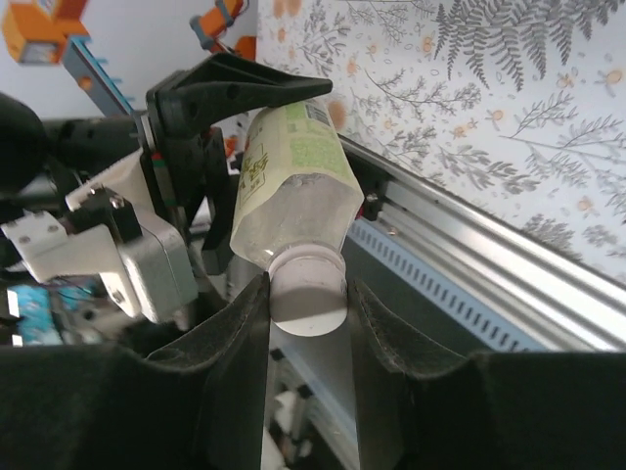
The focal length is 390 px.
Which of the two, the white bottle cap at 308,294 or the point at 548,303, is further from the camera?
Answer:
The point at 548,303.
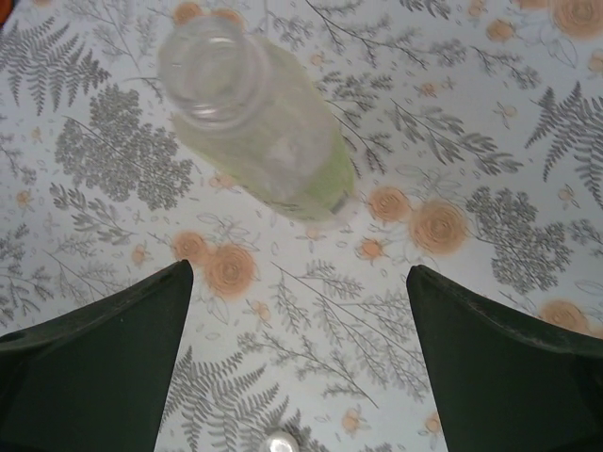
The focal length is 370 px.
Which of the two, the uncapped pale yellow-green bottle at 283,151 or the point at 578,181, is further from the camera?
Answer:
The point at 578,181.
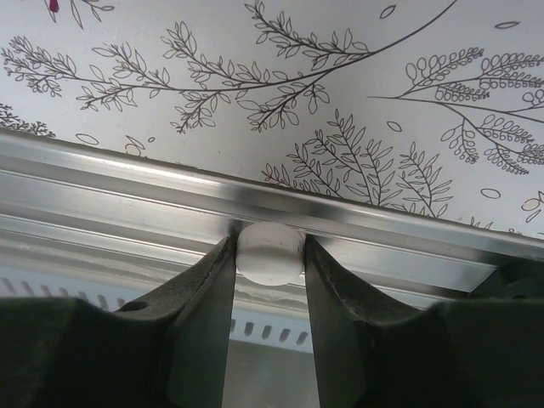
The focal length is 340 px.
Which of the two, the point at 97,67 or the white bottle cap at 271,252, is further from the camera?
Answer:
The white bottle cap at 271,252.
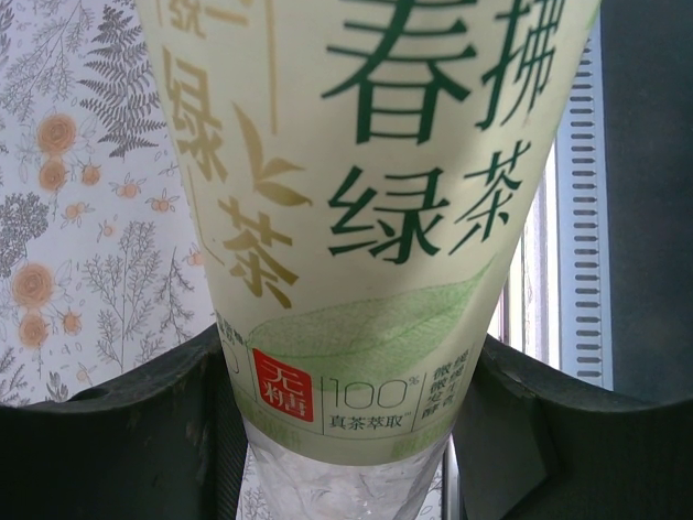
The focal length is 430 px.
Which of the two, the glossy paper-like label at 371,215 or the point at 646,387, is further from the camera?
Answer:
The point at 646,387.
